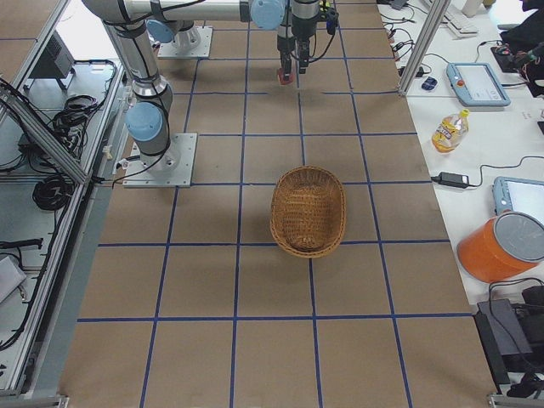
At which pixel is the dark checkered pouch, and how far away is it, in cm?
(429, 83), 152.1 cm
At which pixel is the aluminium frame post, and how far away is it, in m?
(431, 20), 1.117 m
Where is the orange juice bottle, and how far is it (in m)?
(451, 129), 1.243 m
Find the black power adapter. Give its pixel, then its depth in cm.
(461, 181), 125.3 cm
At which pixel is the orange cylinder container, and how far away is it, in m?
(501, 246), 0.920 m
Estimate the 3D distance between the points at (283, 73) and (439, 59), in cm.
91.3
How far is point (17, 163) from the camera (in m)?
2.033
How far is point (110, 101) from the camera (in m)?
2.325
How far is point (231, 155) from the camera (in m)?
1.250
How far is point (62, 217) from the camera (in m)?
1.858
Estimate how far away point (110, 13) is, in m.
0.698
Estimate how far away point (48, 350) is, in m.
1.643
